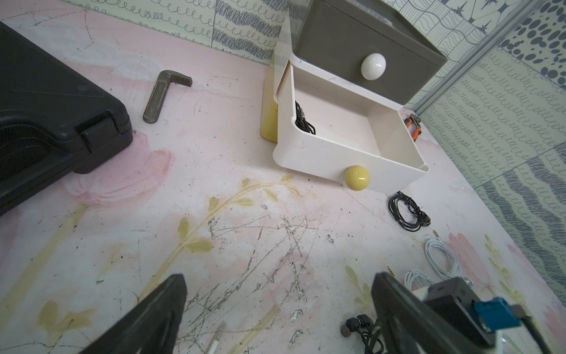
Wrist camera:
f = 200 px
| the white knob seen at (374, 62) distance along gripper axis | 8.4 inches |
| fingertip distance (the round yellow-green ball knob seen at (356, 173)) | 6.8 inches |
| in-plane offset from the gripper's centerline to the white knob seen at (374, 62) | 4.6 inches to the right, 3.6 inches up |
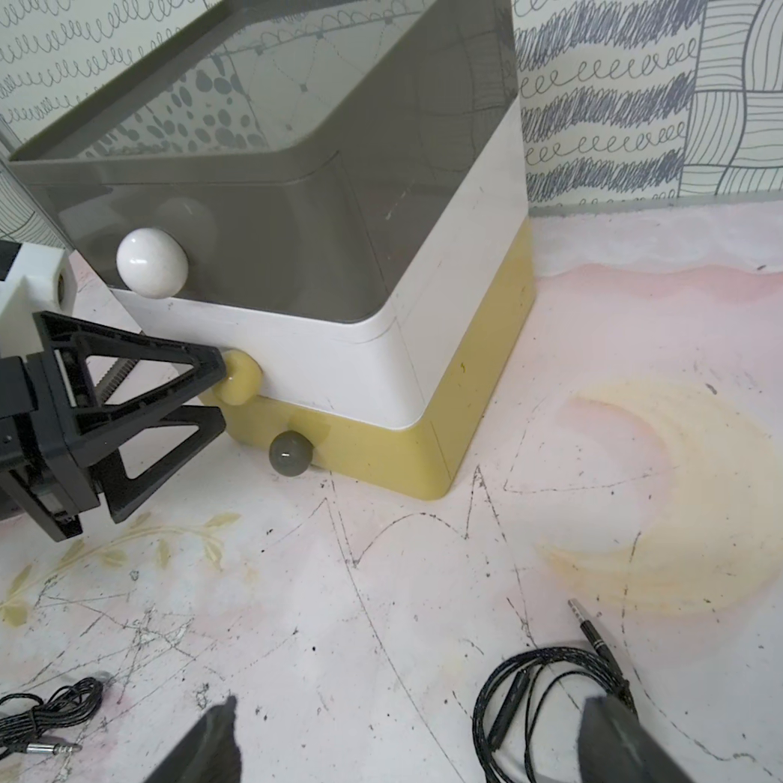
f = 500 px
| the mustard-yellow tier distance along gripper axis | 7.8 inches |
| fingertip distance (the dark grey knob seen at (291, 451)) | 9.8 inches |
